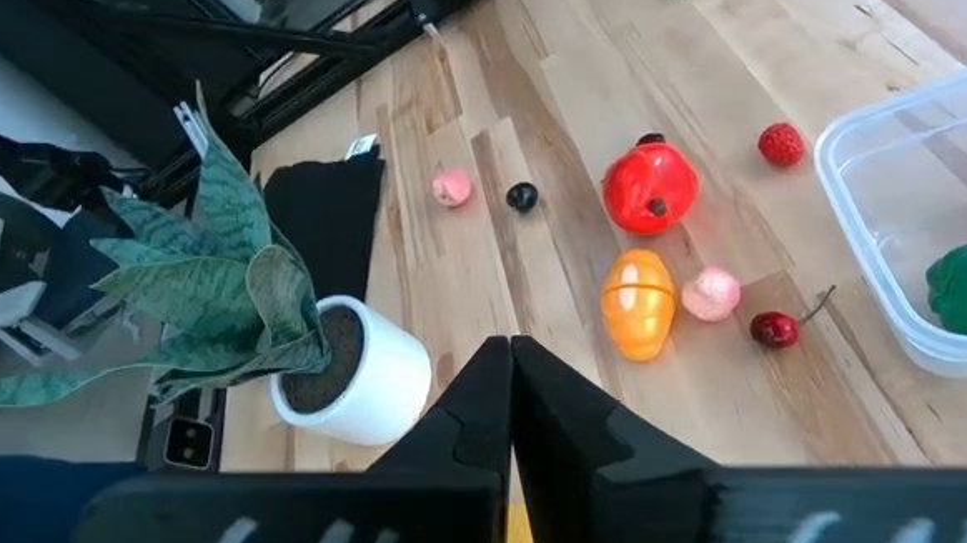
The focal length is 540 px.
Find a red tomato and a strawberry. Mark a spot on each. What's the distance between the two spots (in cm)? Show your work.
Red tomato: at (649, 180), depth ≈ 34.4 cm
Strawberry: at (779, 145), depth ≈ 33.9 cm
Offset in the image plane ≈ 8.4 cm
Depth offset = 34.4 − 33.9 = 0.5 cm
Total distance = √(offset in the image plane² + depth offset²) = √(8.4² + 0.5²) = 8.4 cm
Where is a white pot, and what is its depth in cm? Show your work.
Position in the image: (373, 413)
Opposite edges: (322, 432), (390, 324)
Span in the image = √((390 − 322)² + (432 − 324)²) = 128 px
Actual span ≈ 8.8 cm
Distance = focal length × actual span / span in the image = 540 × 8.8 / 128 = 37.1 cm
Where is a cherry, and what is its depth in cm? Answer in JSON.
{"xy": [773, 328], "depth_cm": 29.2}
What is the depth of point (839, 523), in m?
0.036
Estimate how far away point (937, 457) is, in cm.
24.7
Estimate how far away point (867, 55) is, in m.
0.355
